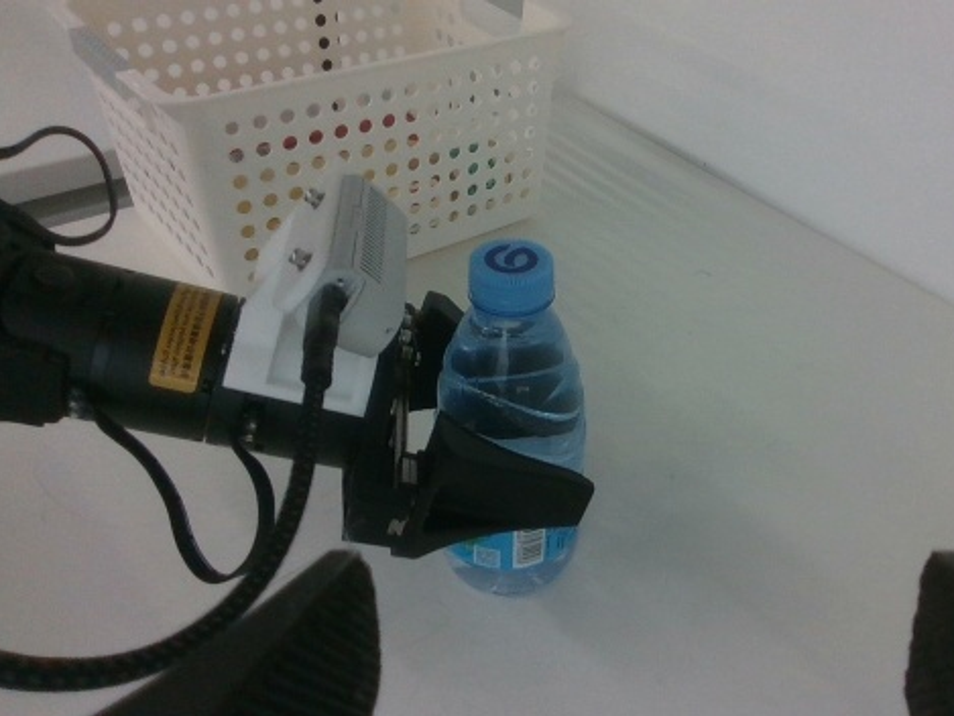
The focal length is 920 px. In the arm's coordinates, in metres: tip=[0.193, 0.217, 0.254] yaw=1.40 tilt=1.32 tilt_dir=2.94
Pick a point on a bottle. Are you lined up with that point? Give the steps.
Bottle: at (509, 377)
Spot straight below the gripper: below the picture
Error right in the picture ~ -0.031 m
Error up in the picture ~ 0.198 m
Picture right, in the arm's axes = (cos(yaw), sin(yaw)) = (cos(1.40), sin(1.40)) = (0.170, 0.985)
Picture up, in the arm's axes = (-sin(yaw), cos(yaw)) = (-0.985, 0.170)
Move = error right * picture right + error up * picture up = -0.031 * (0.170, 0.985) + 0.198 * (-0.985, 0.170) = (-0.200, 0.003) m
New position = tip + move = (0.193, 0.217) + (-0.200, 0.003) = (-0.007, 0.220) m
Length of the move = sqrt((-0.200)**2 + 0.003**2) = 0.200 m
Lined up (within 0.02 m)? 0.200 >= 0.02, so no
